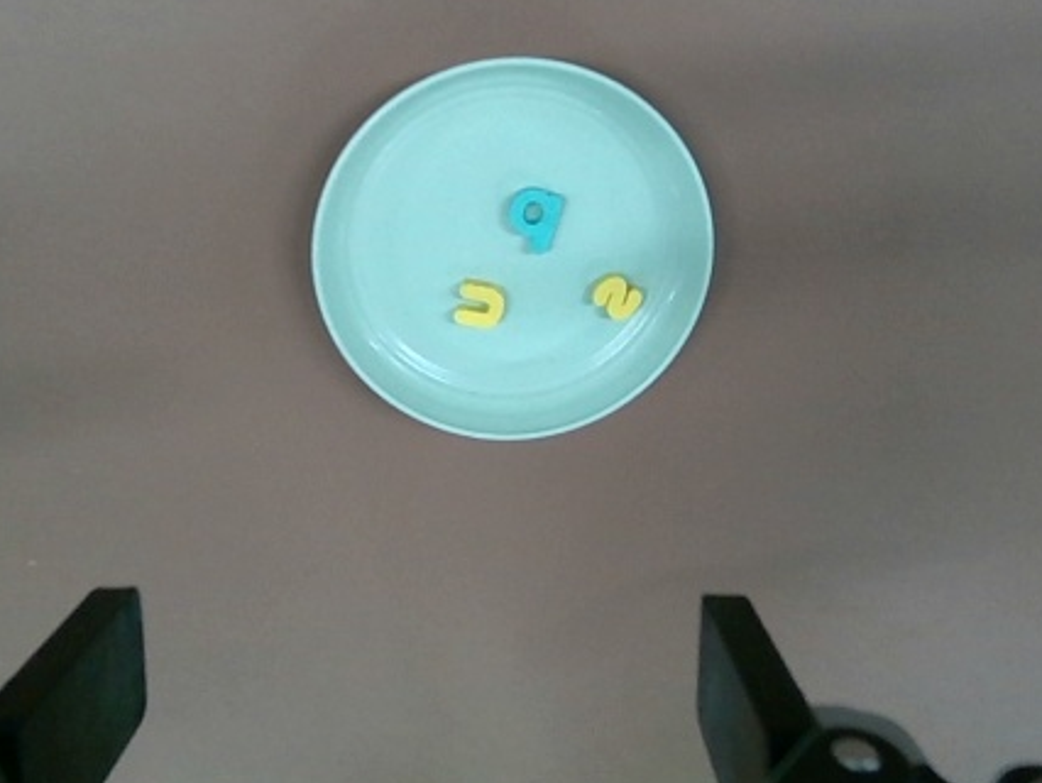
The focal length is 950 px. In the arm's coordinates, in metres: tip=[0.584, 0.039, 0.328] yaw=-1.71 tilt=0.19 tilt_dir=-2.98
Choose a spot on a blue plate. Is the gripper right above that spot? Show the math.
Blue plate: at (517, 236)
Where the gripper would land: (425, 196)
Offset right in the image ≈ 0.047 m
Offset up in the image ≈ -0.023 m
Image right, in the arm's axes = (cos(yaw), sin(yaw)) = (cos(-1.71), sin(-1.71)) = (-0.139, -0.990)
Image up, in the arm's axes = (-sin(yaw), cos(yaw)) = (0.990, -0.139)
Move = offset right · image right + offset up · image up = 0.047 · (-0.139, -0.990) + (-0.023) · (0.990, -0.139) = (-0.029, -0.043) m
Target = tip + move = (0.584, 0.039) + (-0.029, -0.043) = (0.555, -0.004) m
Length of the move = √((-0.029)² + (-0.043)²) = 0.052 m
Lined up (within 0.02 m)? 0.052 ≥ 0.02, so no
